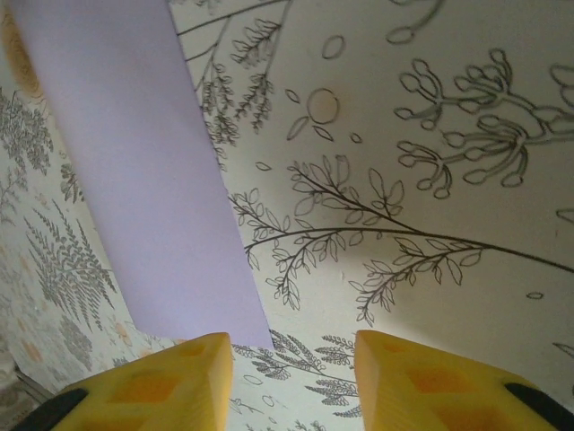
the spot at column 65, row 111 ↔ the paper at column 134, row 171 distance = 55 mm
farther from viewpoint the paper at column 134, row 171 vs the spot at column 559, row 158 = the paper at column 134, row 171
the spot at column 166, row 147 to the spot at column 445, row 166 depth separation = 55 mm
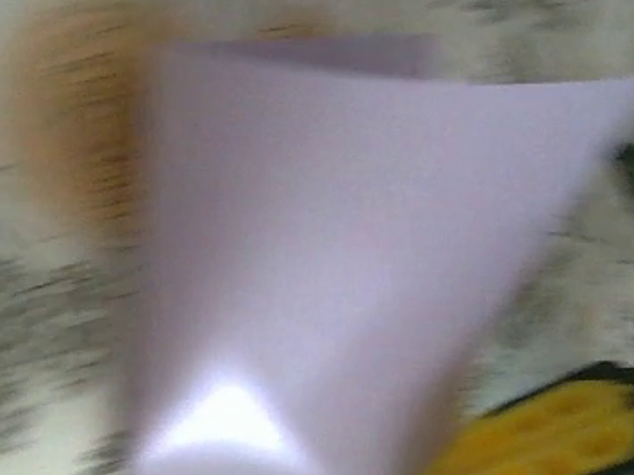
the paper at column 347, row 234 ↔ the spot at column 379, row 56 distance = 41 mm
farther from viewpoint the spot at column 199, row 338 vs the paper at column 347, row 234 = the paper at column 347, row 234
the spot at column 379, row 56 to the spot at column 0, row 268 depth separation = 55 mm
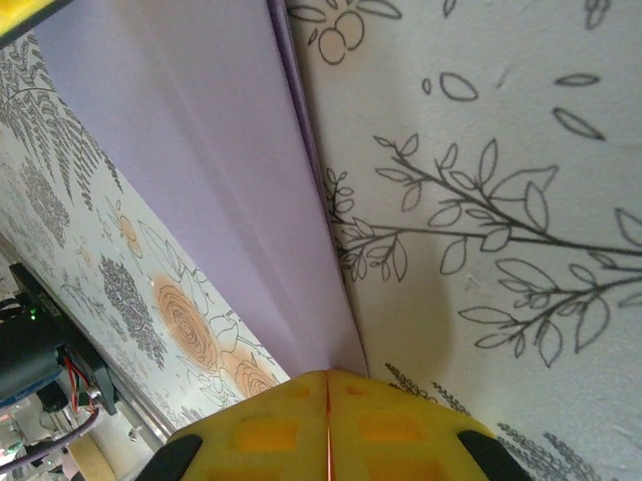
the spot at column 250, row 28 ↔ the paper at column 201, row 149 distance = 32 mm
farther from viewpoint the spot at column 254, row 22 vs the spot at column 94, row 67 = the spot at column 94, row 67
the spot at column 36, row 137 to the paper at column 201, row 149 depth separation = 91 mm
